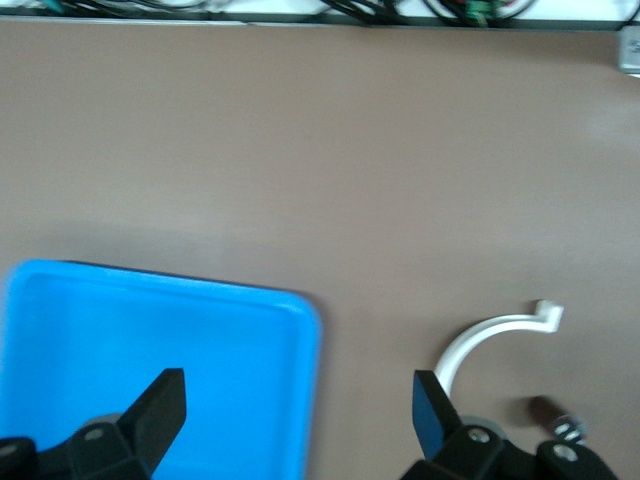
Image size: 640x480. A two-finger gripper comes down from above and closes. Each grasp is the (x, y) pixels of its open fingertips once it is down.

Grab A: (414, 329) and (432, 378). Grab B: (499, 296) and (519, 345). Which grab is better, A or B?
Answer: B

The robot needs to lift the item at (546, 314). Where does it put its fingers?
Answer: [[476, 310], [497, 343]]

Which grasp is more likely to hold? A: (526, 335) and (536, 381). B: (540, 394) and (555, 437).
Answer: B

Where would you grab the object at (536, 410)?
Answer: [[542, 393], [555, 436]]

